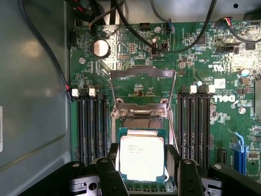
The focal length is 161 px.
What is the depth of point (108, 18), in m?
0.217
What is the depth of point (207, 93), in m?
0.183
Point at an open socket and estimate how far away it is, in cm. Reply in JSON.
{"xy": [142, 121], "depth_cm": 19.5}
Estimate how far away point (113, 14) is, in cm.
21.6
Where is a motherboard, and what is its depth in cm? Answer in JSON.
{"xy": [196, 52], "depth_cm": 19.5}
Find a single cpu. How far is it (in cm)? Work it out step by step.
Location: (142, 157)
Opposite edges: (140, 180), (141, 129)
Size in the image = sqrt((141 - 140)^2 + (180 - 129)^2) = 51 px
Actual size ≈ 4.5 cm
Distance = focal length * actual size / size in the image = 161 * 4.5 / 51 = 14.2 cm
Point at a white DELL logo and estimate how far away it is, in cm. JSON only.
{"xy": [228, 98], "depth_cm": 19.3}
